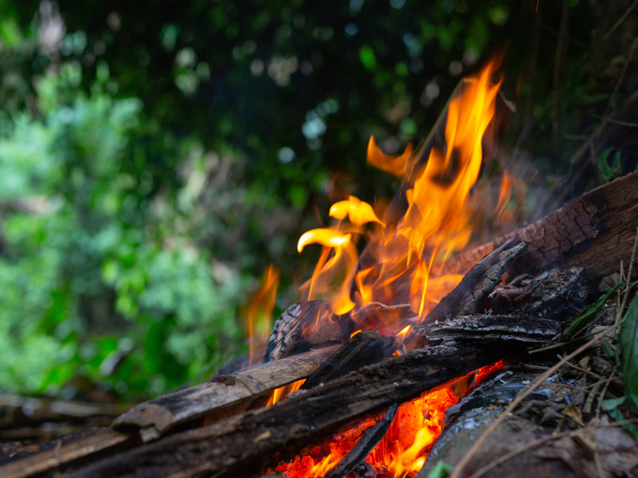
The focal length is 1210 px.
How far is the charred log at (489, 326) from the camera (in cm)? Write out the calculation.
Opposite edges: (417, 327), (561, 330)
True size ≈ 15.1 cm
Size in pixels = √((561 − 417)² + (330 − 327)²) = 144 px
Depth = focal length × true size / size in pixels = 1210 × 15.1 / 144 = 126.9 cm
